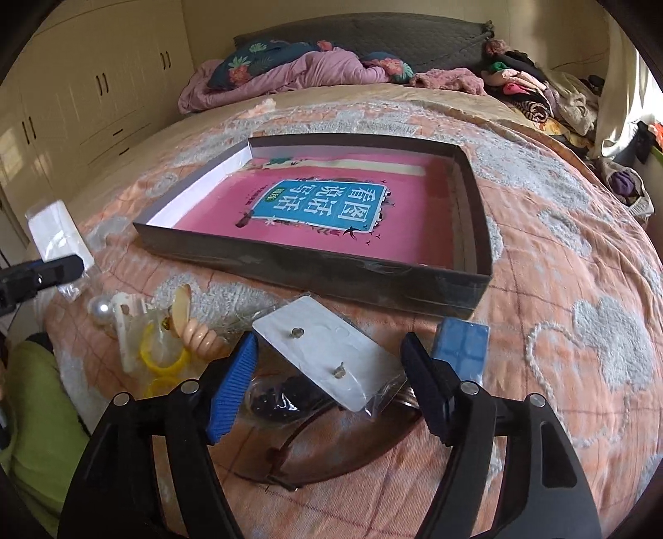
> Camera-to-surface at (424, 481) range? Measure in centimeters.
About 8.5 centimeters.
> Kindly provide the distance between the surface at (228, 241) and the surface at (351, 178). Measure in centimeters.
About 17.2 centimeters.
> In this picture, how far from the camera is the surface at (228, 241)? Measure in centimeters.
About 15.8 centimeters.
> Is it more than 30 centimeters from the camera to the surface at (140, 386)?
Nope.
